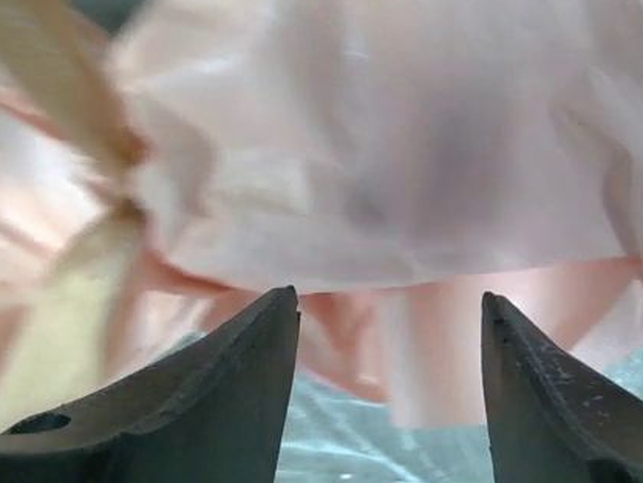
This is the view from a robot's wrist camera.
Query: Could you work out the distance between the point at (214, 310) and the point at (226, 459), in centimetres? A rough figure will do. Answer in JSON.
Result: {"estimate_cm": 12}
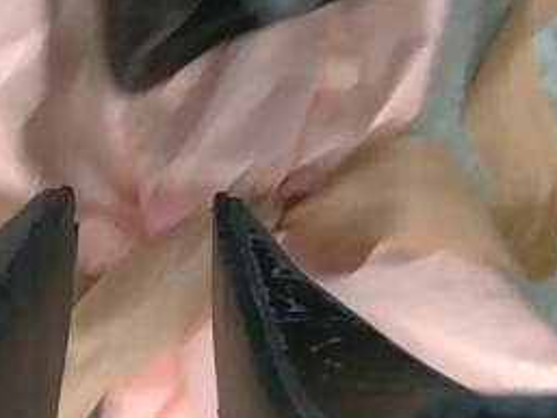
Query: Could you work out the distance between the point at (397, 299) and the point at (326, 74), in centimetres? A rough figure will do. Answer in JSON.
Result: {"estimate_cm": 6}
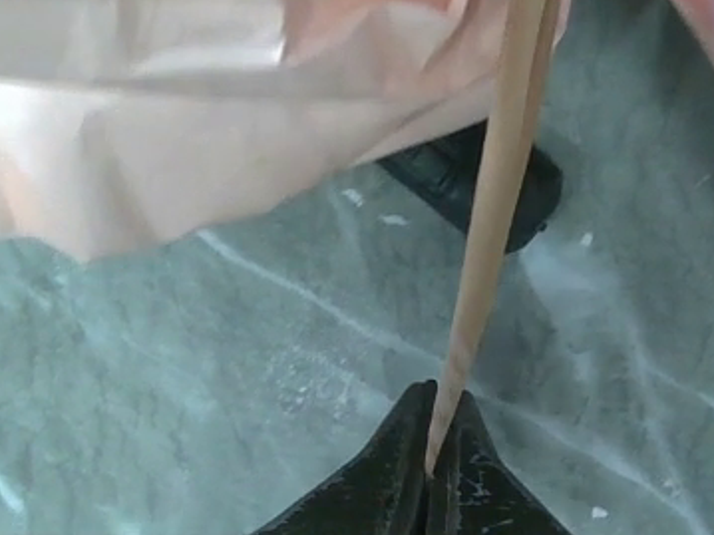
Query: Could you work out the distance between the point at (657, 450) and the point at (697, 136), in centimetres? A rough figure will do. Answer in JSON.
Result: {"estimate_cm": 6}
